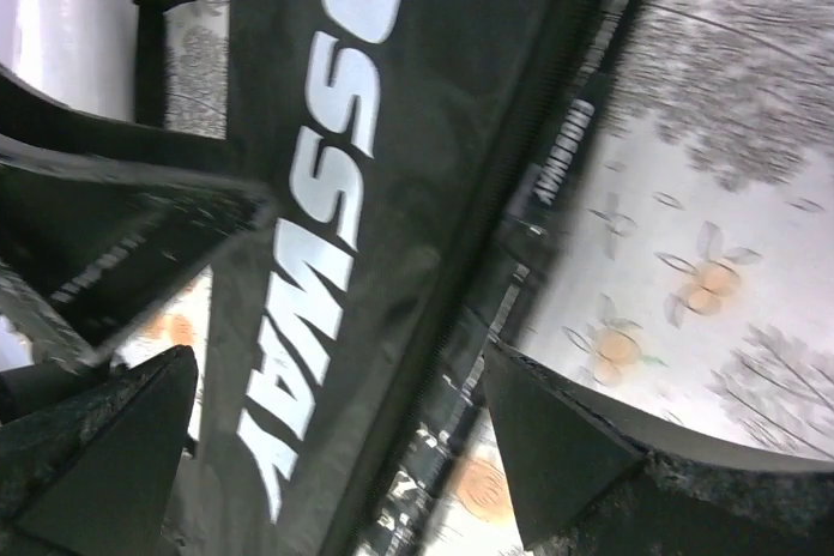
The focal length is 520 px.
The distance from the fingertips to the black bag at [394, 96] is 12 cm.
